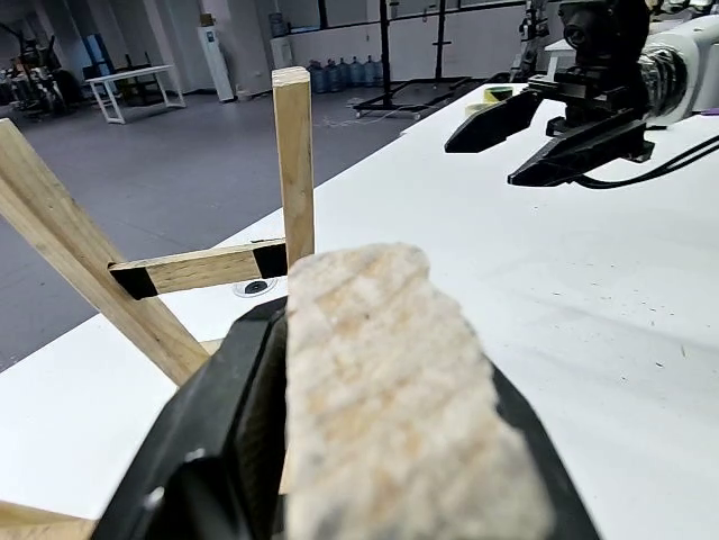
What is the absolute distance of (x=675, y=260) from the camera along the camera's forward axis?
417mm

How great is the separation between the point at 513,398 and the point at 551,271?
0.417 m

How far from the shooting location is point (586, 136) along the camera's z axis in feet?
0.688

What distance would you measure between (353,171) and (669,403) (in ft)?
2.193

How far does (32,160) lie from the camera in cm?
14.9

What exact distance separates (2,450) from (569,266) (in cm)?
61.2

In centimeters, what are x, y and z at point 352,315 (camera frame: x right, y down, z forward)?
(-0.2, 0.5, 6.8)

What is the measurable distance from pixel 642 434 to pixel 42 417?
512 mm

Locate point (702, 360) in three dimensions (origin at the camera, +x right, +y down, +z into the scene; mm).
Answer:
(305, 64, 302)

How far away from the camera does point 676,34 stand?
0.226 m

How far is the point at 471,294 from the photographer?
400 millimetres

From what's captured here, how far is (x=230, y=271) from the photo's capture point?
18.0 cm

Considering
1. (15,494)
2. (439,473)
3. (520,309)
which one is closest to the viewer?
(439,473)

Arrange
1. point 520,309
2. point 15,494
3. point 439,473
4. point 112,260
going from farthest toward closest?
1. point 520,309
2. point 15,494
3. point 112,260
4. point 439,473

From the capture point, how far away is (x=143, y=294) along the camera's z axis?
0.182 m

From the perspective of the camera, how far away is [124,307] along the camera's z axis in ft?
0.592

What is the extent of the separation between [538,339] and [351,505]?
341 millimetres

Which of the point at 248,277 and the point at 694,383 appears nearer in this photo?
the point at 248,277

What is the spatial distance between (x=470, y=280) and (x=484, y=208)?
211 millimetres

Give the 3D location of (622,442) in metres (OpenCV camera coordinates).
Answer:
(0.195, 0.115, 0.253)

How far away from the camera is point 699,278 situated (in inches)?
15.22

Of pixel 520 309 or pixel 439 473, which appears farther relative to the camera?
pixel 520 309

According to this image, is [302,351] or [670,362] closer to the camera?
[302,351]
